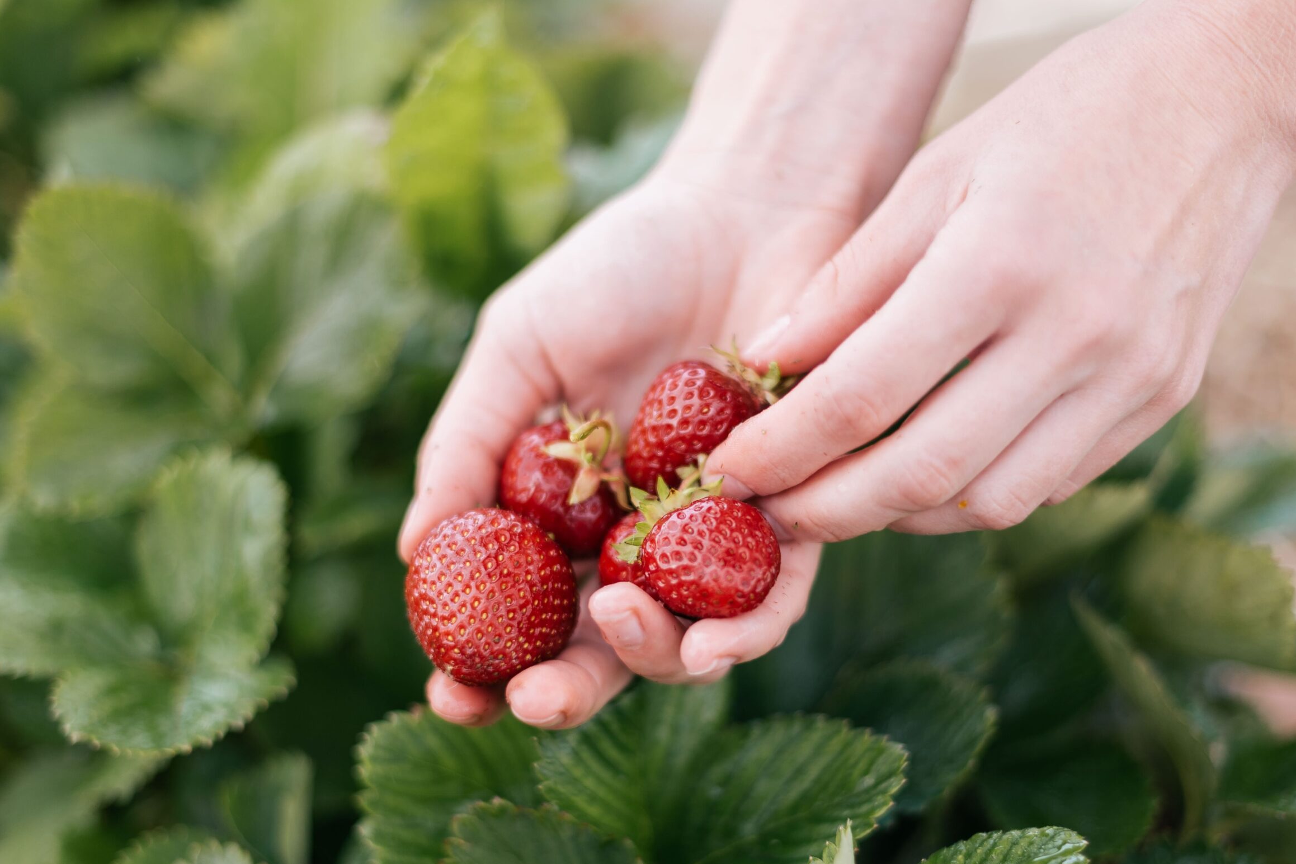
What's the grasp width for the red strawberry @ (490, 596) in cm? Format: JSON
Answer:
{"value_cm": 3.2}
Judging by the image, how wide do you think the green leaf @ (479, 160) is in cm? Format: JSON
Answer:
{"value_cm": 4.4}
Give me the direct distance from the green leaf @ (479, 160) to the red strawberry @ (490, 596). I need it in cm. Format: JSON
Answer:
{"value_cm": 14.3}
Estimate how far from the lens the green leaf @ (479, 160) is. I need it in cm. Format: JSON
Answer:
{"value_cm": 35.0}
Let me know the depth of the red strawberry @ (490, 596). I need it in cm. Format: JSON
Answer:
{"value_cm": 25.3}
